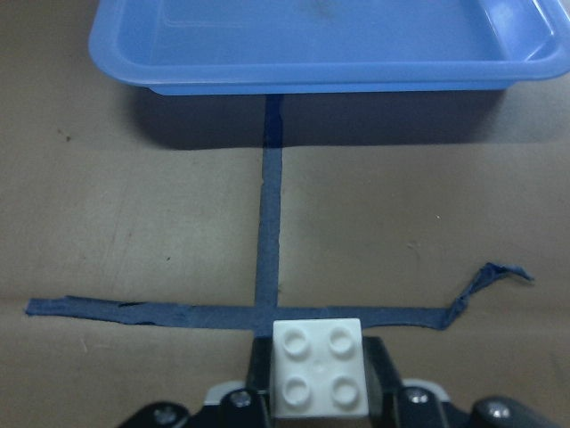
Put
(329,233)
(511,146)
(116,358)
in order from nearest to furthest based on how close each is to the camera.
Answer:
1. (116,358)
2. (329,233)
3. (511,146)

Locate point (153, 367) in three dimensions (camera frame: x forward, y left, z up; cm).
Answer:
(16.8, 5.4, -6.2)

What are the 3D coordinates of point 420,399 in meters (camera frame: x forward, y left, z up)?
(0.111, -0.036, -0.050)

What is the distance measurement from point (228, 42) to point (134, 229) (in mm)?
137

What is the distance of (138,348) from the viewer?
17.2 centimetres

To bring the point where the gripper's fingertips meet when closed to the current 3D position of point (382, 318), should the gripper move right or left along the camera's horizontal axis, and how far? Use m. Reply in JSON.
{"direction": "right", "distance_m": 0.030}

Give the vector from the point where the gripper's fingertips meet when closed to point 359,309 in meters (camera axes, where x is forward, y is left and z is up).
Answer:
(0.021, -0.020, 0.016)

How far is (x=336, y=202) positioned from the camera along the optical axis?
207mm

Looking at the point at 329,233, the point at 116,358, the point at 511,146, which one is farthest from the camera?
the point at 511,146

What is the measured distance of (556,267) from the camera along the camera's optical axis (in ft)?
0.631

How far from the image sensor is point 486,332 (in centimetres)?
17.7

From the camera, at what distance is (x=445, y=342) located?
6.88 inches

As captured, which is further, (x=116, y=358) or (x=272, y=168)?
(x=272, y=168)

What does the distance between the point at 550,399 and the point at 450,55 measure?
197mm

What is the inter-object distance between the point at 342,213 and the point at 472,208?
0.065m

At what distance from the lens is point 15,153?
21.8 cm

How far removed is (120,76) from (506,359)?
0.215 meters

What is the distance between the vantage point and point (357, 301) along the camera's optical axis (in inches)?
7.19

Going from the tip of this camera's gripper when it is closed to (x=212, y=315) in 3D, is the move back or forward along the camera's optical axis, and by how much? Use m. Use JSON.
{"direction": "forward", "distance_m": 0.019}

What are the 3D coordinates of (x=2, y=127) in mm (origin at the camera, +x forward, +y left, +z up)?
(227, 157, 47)

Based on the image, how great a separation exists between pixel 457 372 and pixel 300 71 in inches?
6.00

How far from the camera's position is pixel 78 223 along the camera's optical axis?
0.199 m

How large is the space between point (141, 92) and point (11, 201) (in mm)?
90

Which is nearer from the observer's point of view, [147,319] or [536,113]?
[147,319]

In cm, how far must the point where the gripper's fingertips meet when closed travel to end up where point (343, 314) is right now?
2.7

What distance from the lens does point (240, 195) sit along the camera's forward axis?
20.8 cm

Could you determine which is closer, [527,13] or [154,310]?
[154,310]
